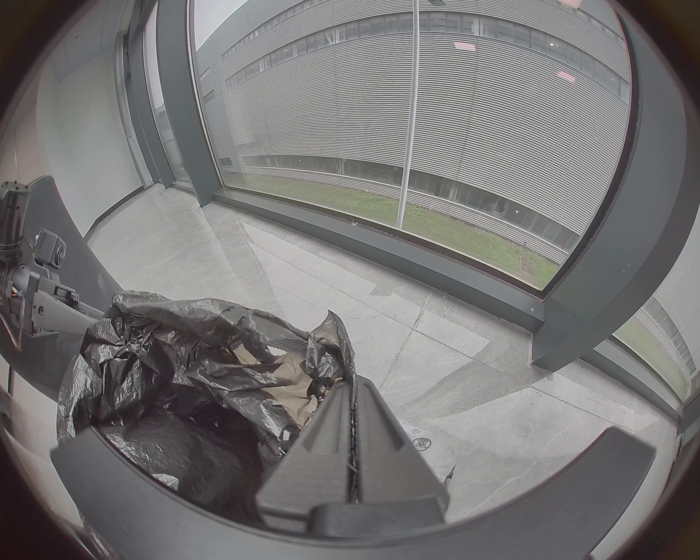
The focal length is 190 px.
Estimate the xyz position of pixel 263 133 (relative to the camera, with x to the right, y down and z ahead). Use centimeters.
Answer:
(-29.9, -50.3, 50.5)

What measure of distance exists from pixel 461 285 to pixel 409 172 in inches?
10.42

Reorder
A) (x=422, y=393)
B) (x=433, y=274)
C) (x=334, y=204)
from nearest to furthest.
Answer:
(x=422, y=393)
(x=433, y=274)
(x=334, y=204)

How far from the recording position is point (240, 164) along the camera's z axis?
62.8 cm

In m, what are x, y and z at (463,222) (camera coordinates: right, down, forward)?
(0.244, -0.127, 0.362)

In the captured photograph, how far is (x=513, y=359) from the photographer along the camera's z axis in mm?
279

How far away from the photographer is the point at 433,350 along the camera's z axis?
1.023 feet

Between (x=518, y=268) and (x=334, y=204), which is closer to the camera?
(x=518, y=268)

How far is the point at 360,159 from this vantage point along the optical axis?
0.414 m

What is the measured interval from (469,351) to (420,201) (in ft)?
1.071

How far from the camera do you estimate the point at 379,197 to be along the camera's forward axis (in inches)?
17.31

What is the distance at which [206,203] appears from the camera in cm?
78.5

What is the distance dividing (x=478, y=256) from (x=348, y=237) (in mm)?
318

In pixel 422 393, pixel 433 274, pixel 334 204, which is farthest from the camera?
pixel 334 204

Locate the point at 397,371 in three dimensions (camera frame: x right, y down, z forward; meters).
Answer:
(0.078, 0.152, 0.296)

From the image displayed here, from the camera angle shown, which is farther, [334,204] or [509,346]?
[334,204]

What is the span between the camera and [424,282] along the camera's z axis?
409mm

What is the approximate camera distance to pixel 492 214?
31.7 cm

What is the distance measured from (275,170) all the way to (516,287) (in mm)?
768

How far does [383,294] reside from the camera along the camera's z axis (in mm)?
401

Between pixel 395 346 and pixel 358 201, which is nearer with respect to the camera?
pixel 395 346

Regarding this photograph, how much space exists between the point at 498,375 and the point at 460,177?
1.324 ft

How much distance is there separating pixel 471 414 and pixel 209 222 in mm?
1026
